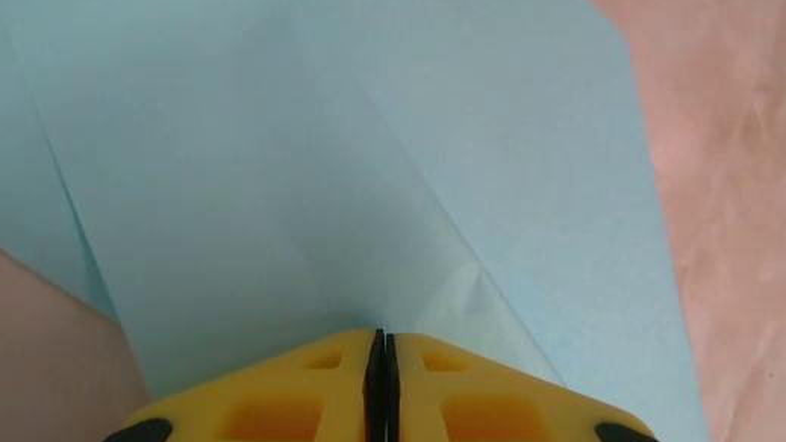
Query: What is the depth value of the paper at (x=283, y=79)? Roughly is fine. Tell me briefly.
Result: Looks like 4in.
Query: For alignment with the paper at (x=283, y=79), would you move the gripper left or right? Tell me briefly.
Result: Should be left.
